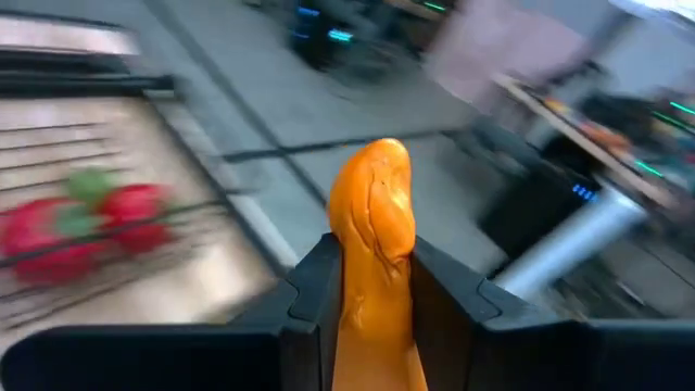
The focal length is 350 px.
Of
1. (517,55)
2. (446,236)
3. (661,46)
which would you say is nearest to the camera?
(446,236)

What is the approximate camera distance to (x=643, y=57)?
301.8cm

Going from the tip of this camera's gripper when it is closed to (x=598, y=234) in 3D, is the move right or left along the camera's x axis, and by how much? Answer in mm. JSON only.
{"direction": "right", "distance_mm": 1069}

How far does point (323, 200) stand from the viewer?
75.74 inches

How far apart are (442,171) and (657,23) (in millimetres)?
2170

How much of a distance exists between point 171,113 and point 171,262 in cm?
24.3

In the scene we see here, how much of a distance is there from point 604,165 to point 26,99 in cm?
263.4

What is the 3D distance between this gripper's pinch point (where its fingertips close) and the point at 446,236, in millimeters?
2256

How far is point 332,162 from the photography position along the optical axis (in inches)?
88.10

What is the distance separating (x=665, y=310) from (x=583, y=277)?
705 millimetres

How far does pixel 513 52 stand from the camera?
356.1 cm

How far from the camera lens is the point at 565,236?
5.262ft

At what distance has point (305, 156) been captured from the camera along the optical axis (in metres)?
2.132

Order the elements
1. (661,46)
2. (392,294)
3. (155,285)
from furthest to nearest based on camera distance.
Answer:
(661,46)
(155,285)
(392,294)

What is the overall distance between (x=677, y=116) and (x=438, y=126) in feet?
5.864

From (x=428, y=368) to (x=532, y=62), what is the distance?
4.107m

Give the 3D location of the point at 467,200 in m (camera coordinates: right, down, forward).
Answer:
(0.942, 0.054, 2.758)

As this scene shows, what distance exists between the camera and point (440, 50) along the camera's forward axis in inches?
156.13

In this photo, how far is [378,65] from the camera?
3409 millimetres

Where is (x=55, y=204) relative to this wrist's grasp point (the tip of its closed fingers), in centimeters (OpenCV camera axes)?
(-24.4, -0.9, 17.3)

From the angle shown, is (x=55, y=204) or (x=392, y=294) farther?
(x=55, y=204)

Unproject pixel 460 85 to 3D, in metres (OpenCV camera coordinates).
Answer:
(1.294, -1.221, 3.995)

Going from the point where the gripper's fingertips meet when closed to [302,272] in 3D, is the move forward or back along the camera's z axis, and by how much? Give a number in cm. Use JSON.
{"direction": "back", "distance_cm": 3.0}

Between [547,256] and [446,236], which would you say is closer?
[547,256]

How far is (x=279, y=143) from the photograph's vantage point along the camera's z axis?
2097 mm

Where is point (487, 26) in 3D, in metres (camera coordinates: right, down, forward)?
(1.438, -1.703, 3.598)

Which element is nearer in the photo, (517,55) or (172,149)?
(172,149)
